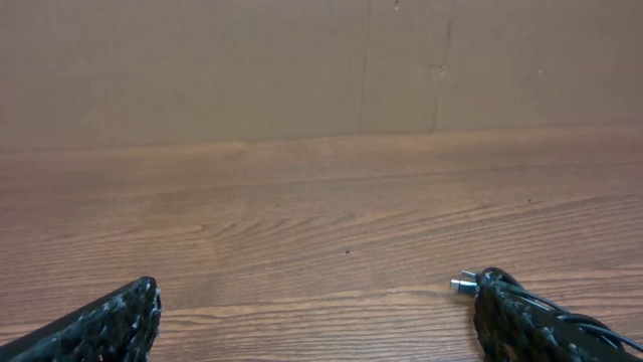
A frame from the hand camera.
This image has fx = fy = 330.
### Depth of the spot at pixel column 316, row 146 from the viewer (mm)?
586 millimeters

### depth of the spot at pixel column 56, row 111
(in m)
0.541 meters

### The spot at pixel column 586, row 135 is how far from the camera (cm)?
62.4 centimeters

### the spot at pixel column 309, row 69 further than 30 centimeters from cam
yes

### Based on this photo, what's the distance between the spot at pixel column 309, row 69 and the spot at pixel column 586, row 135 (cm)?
54.4 centimeters

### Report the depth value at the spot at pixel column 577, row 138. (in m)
0.614 meters

